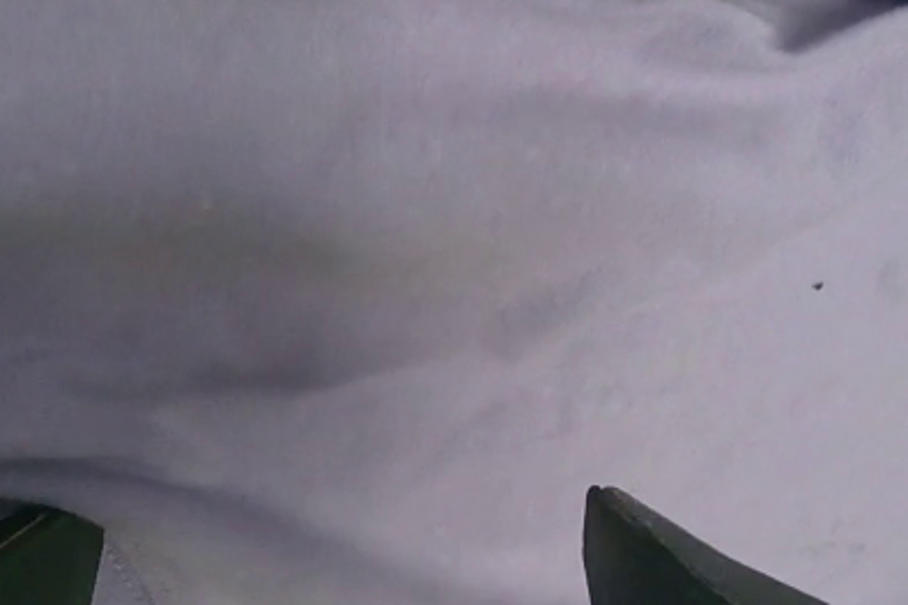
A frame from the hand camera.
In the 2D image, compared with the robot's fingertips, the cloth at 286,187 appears higher.
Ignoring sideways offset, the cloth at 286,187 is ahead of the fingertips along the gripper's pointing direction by 2.9 cm.
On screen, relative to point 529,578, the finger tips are higher.
